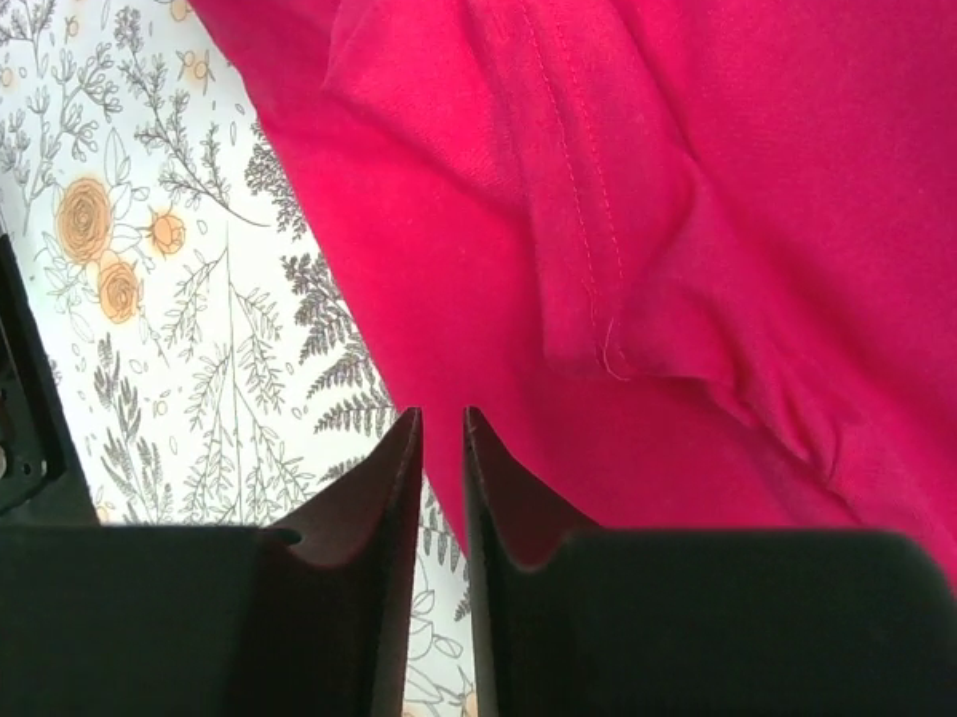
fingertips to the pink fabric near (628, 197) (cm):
7.1
